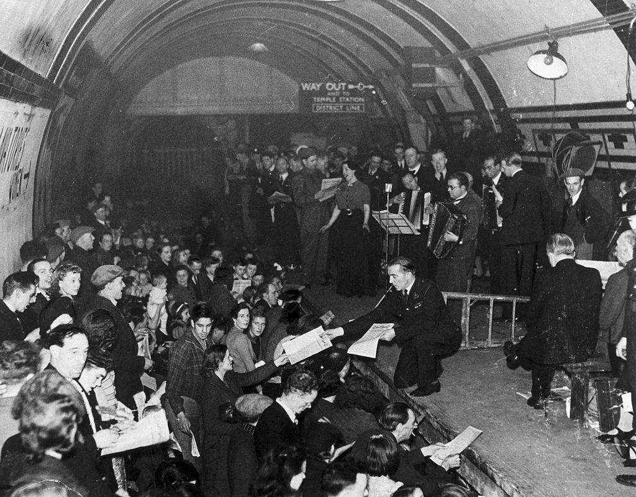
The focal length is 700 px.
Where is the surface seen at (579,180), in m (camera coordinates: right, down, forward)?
(2.99, -0.78, 7.97)

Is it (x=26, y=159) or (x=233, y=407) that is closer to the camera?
(x=233, y=407)

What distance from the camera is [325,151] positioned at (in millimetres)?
15617

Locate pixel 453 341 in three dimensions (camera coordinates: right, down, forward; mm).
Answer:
(1317, 904, 6758)

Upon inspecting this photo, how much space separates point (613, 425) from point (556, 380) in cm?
115

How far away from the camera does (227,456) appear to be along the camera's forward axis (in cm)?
475

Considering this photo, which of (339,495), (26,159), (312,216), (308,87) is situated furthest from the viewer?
(308,87)

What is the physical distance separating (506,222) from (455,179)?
0.81 m

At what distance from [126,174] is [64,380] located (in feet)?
52.3

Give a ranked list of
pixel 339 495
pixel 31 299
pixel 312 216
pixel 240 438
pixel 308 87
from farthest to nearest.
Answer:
pixel 308 87, pixel 312 216, pixel 31 299, pixel 240 438, pixel 339 495

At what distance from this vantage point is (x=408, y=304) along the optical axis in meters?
6.70

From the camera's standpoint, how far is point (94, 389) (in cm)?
461

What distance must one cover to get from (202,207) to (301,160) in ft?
22.7

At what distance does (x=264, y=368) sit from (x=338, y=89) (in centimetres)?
1192

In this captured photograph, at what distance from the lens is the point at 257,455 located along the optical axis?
14.8 ft

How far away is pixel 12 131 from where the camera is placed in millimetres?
6242

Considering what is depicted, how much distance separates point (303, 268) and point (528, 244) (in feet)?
13.1

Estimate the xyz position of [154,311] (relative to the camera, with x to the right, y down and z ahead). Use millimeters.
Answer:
(-1688, 656, 7211)

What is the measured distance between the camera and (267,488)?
12.0 ft

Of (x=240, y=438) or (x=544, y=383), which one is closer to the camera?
(x=240, y=438)

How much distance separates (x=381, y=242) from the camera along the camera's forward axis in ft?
35.9

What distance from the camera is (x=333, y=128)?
1847cm

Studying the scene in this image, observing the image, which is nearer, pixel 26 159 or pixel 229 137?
pixel 26 159
